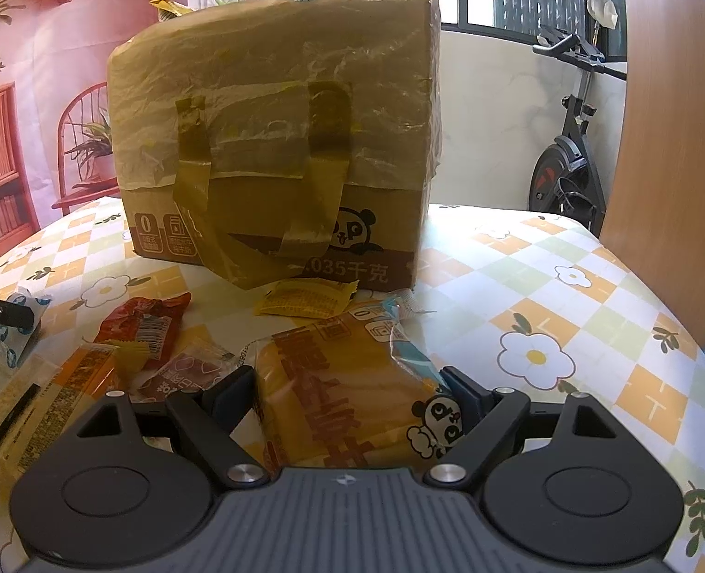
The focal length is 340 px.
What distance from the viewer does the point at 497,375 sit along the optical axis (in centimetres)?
18.9

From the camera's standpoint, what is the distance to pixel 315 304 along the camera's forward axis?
0.775 feet

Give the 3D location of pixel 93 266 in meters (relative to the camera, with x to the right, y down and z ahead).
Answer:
(-0.288, -0.023, 0.303)

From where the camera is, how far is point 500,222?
0.407m

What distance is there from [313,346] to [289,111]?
0.519 ft

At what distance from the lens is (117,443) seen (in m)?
0.055

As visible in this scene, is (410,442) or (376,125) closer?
(410,442)

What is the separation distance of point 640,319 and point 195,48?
1.388 ft

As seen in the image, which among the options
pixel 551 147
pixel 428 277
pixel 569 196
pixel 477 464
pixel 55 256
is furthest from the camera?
pixel 551 147

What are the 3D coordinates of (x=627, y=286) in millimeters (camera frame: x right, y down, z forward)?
(285, 0, 273)

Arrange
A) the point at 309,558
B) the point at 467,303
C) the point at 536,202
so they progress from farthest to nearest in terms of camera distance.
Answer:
1. the point at 536,202
2. the point at 467,303
3. the point at 309,558

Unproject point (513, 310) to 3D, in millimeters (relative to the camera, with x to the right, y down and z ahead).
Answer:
(124, 18, 244)

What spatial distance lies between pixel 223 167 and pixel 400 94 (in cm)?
13.8

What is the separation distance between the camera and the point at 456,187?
1563 mm

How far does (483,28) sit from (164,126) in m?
1.674

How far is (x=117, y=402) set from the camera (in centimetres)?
7.2

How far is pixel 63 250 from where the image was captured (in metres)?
0.342

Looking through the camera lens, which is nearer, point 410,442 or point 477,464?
point 477,464

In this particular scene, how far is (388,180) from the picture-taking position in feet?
0.706

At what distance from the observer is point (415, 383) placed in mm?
112

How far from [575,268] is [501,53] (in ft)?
4.709

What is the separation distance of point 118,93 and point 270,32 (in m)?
0.162
